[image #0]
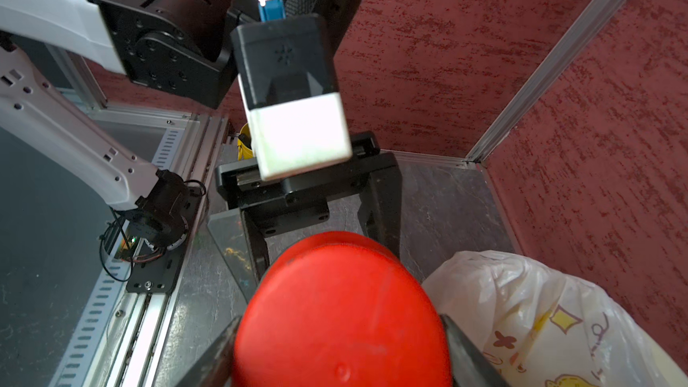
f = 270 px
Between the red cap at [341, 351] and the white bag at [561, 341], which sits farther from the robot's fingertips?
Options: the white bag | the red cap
the white bag
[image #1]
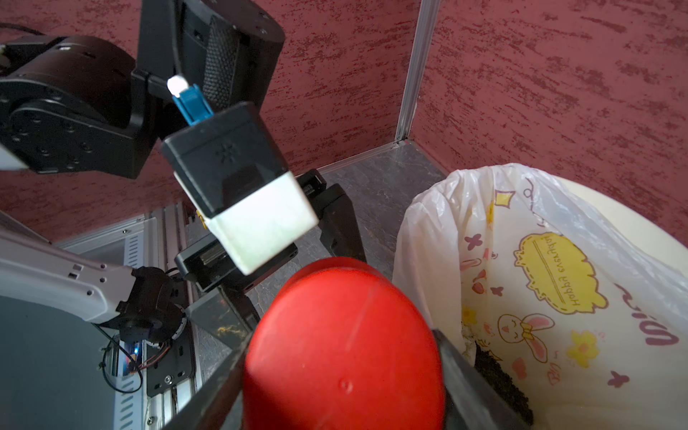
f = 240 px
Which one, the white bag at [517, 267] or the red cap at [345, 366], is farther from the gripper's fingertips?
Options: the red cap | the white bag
the white bag
